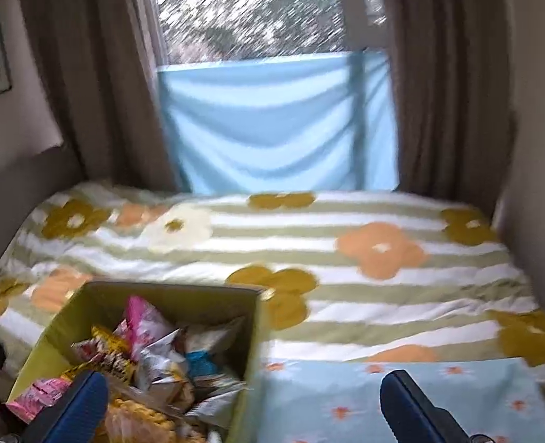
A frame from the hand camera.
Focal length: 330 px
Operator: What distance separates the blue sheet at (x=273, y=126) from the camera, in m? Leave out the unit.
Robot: 1.50
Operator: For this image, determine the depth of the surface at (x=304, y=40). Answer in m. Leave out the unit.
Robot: 1.32
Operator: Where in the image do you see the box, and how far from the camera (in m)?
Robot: (x=246, y=397), 0.28 m
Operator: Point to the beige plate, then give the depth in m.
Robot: beige plate not visible
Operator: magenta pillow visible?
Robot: no
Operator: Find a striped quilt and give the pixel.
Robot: (x=347, y=258)
